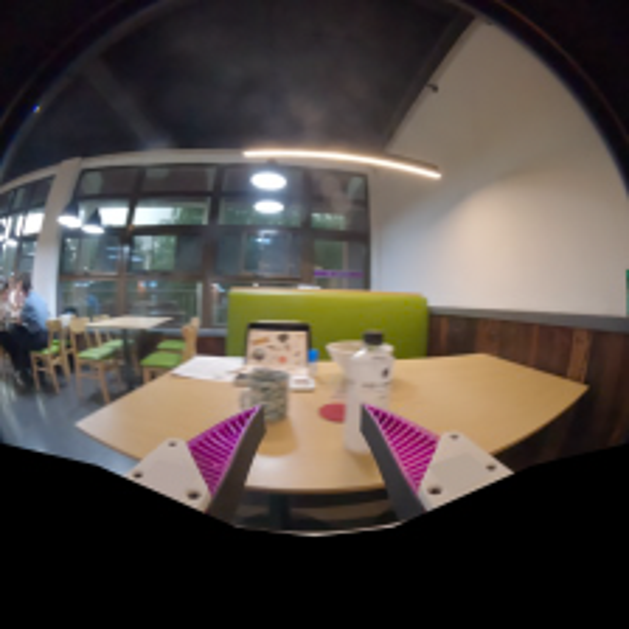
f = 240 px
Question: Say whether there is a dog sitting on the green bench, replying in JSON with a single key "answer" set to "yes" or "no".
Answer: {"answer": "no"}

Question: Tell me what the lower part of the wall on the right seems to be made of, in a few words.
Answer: Dark wood panels

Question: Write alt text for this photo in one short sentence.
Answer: A gripper with purple-ribbed fingers faces a wooden table holding a mug, a bottle and other items in a cafe-like room.

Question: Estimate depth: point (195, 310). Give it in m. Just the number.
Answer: 3.04

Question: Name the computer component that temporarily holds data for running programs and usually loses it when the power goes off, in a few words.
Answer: RAM (random-access memory)

